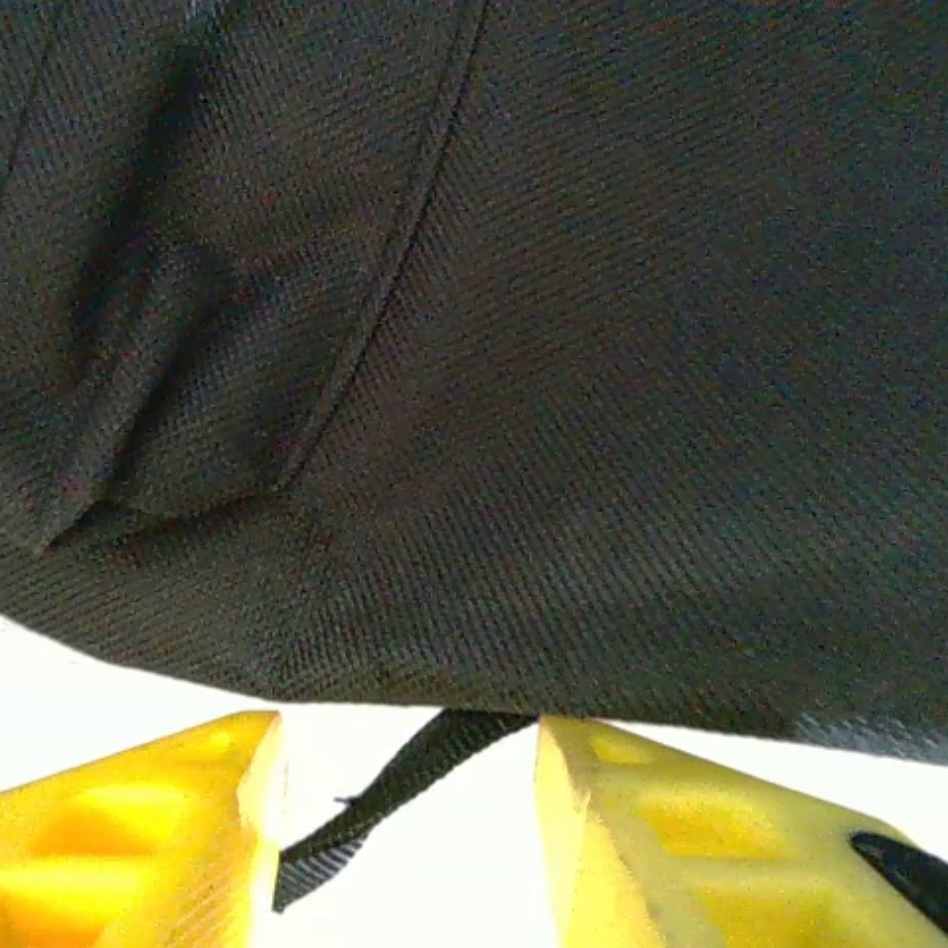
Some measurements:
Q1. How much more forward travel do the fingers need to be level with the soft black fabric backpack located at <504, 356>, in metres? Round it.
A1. 0.04

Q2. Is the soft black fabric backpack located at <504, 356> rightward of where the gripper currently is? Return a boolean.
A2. True

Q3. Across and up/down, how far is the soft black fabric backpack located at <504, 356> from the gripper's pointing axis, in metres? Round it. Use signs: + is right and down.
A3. (0.01, -0.04)

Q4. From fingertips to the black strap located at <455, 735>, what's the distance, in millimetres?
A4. 12

